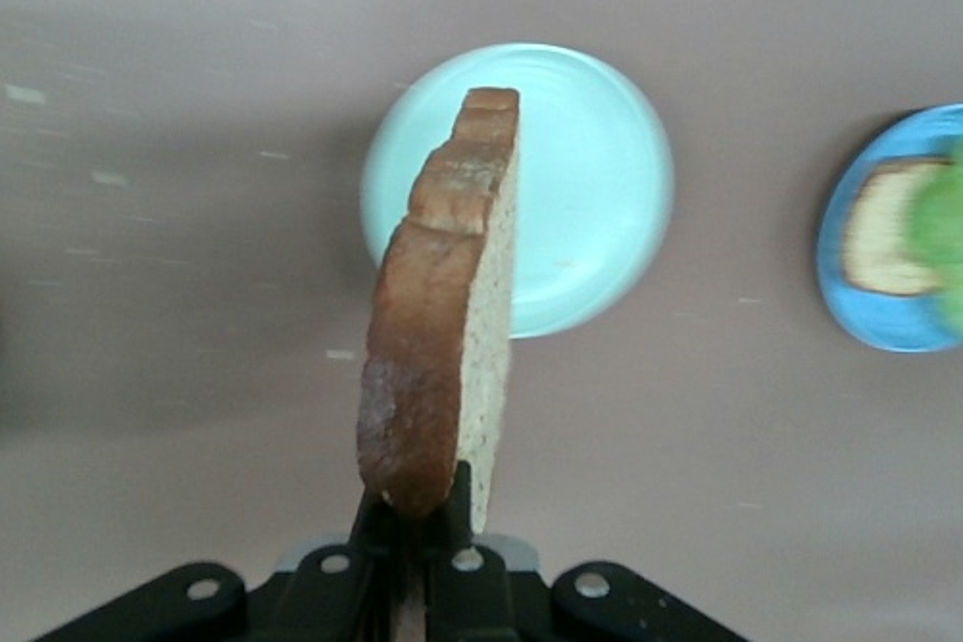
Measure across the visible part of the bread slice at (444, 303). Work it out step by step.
Physical size ≈ 9.4 cm
Opposite edges: (416, 518), (472, 91)
Size in pixels = √((472 − 416)² + (518 − 91)²) = 431 px
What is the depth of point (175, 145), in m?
0.465
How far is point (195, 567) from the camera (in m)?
0.112
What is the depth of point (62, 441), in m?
0.505
